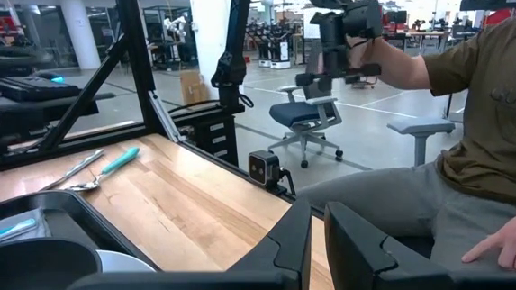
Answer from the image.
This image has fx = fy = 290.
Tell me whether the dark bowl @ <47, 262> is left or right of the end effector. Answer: Left.
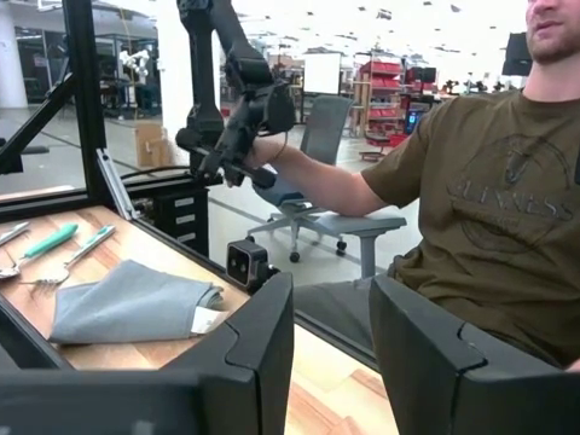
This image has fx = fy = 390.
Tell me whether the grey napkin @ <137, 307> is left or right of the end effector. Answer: Left.
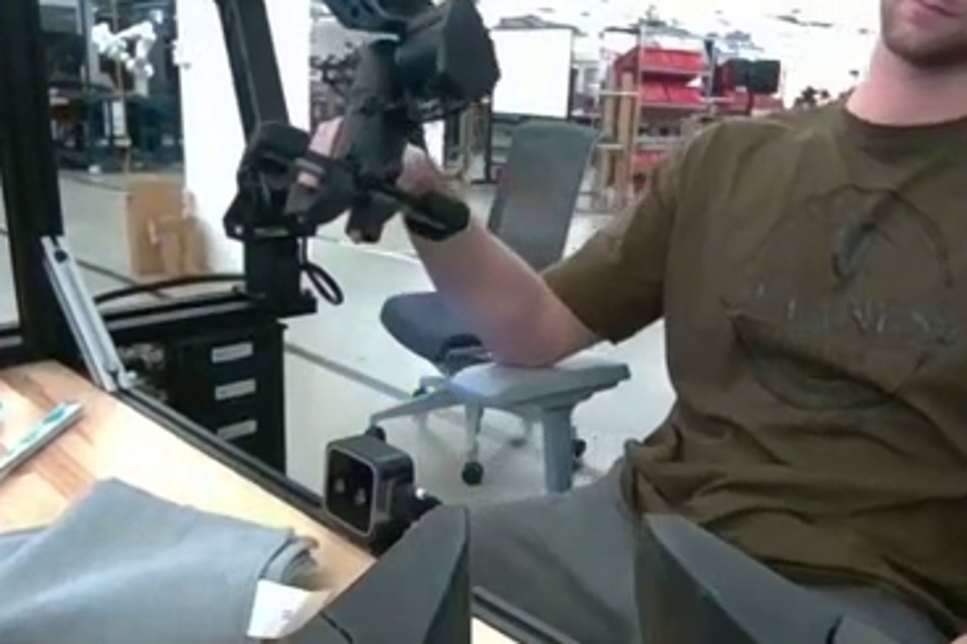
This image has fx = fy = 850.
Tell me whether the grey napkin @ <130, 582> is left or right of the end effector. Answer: Left.
